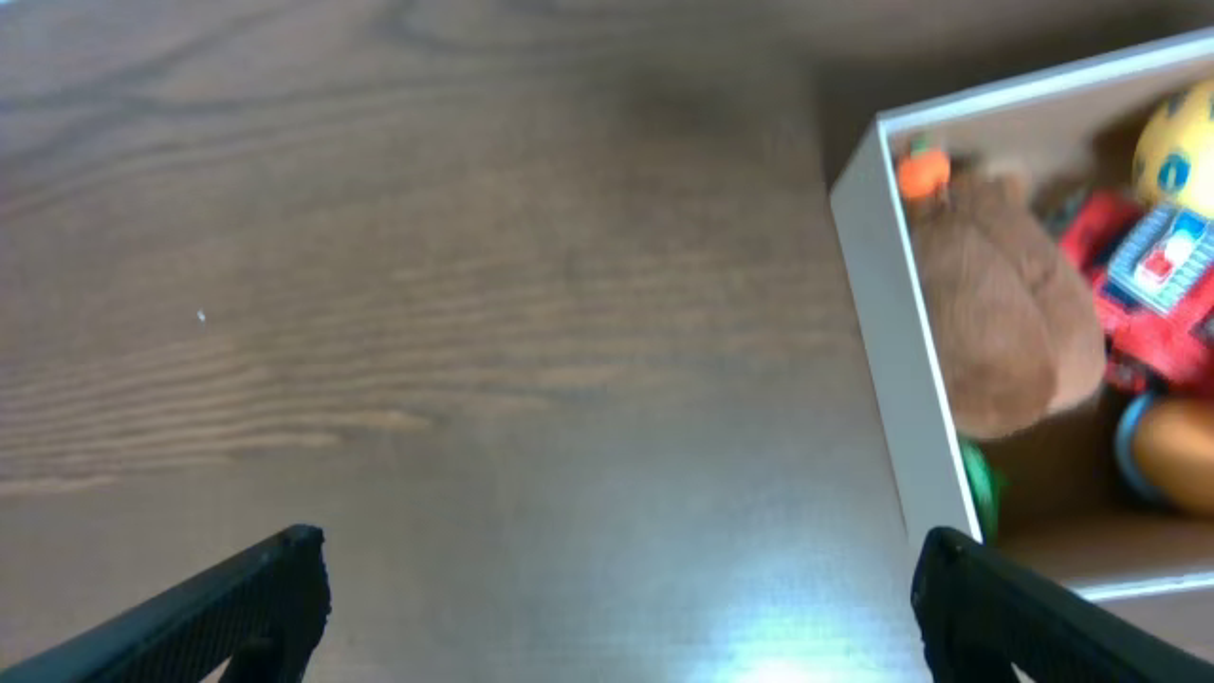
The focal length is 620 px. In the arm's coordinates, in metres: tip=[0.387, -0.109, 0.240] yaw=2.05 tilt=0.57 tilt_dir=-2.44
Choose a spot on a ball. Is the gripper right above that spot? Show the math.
Ball: pixel (1173, 177)
Spot straight below the gripper: (673, 449)
Gap right in the image ≈ 0.204 m
Gap up in the image ≈ 0.118 m
Image right, in the arm's axes = (cos(yaw), sin(yaw)) = (cos(2.05), sin(2.05)) = (-0.461, 0.887)
Image up, in the arm's axes = (-sin(yaw), cos(yaw)) = (-0.887, -0.461)
Move = gap right × image right + gap up × image up = 0.204 × (-0.461, 0.887) + 0.118 × (-0.887, -0.461) = (-0.199, 0.127) m
Goal = tip + move = (0.387, -0.109) + (-0.199, 0.127) = (0.188, 0.018) m
Length of the move = √((-0.199)² + 0.127²) = 0.236 m
Lined up (within 0.02 m)? 0.236 ≥ 0.02, so no
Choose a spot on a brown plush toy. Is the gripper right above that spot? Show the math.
Brown plush toy: pixel (1017, 334)
Spot straight below the gripper: (673, 449)
Gap right in the image ≈ 0.132 m
Gap up in the image ≈ 0.052 m
Image right, in the arm's axes = (cos(yaw), sin(yaw)) = (cos(2.05), sin(2.05)) = (-0.461, 0.887)
Image up, in the arm's axes = (-sin(yaw), cos(yaw)) = (-0.887, -0.461)
Move = gap right × image right + gap up × image up = 0.132 × (-0.461, 0.887) + 0.052 × (-0.887, -0.461) = (-0.107, 0.093) m
Goal = tip + move = (0.387, -0.109) + (-0.107, 0.093) = (0.280, -0.016) m
Length of the move = √((-0.107)² + 0.093²) = 0.142 m
Lined up (within 0.02 m)? 0.142 ≥ 0.02, so no
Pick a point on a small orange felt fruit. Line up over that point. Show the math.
Small orange felt fruit: pixel (924, 167)
Spot straight below the gripper: (673, 449)
Gap right in the image ≈ 0.108 m
Gap up in the image ≈ 0.123 m
Image right, in the arm's axes = (cos(yaw), sin(yaw)) = (cos(2.05), sin(2.05)) = (-0.461, 0.887)
Image up, in the arm's axes = (-sin(yaw), cos(yaw)) = (-0.887, -0.461)
Move = gap right × image right + gap up × image up = 0.108 × (-0.461, 0.887) + 0.123 × (-0.887, -0.461) = (-0.159, 0.039) m
Goal = tip + move = (0.387, -0.109) + (-0.159, 0.039) = (0.228, -0.070) m
Length of the move = √((-0.159)² + 0.039²) = 0.164 m
Already lined up (within 0.02 m)? 0.164 ≥ 0.02, so no
